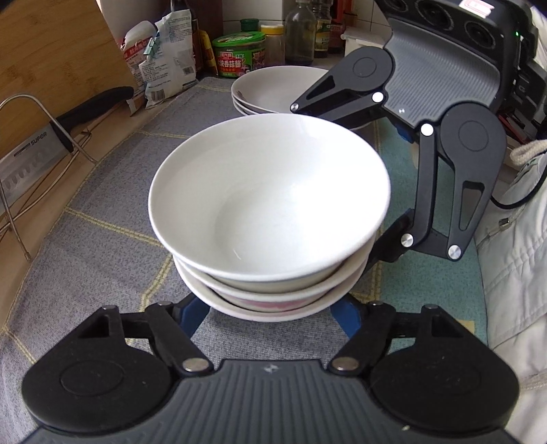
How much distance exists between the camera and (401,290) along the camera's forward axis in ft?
0.56

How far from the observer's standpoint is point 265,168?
0.490ft

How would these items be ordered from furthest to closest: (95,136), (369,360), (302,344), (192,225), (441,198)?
1. (95,136)
2. (441,198)
3. (302,344)
4. (192,225)
5. (369,360)

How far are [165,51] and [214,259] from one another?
1.278 ft

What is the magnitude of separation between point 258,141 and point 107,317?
0.12 meters

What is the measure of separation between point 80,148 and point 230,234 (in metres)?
0.24

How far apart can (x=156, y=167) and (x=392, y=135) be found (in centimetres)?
30.2

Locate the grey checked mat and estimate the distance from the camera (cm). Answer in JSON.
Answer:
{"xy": [102, 212], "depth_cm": 21.8}

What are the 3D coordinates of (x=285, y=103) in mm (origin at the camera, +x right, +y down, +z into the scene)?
(20, -168, 310)

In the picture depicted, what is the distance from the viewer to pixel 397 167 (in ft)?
0.85

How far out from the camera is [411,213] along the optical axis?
125 mm

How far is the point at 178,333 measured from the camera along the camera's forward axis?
0.243 ft

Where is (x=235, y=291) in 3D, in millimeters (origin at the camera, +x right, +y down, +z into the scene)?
(-12, 21, 86)

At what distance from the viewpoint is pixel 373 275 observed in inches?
7.10

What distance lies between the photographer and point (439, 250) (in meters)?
0.11

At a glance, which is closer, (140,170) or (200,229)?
(200,229)

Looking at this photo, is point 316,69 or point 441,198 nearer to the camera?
point 441,198

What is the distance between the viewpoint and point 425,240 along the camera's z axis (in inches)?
4.60
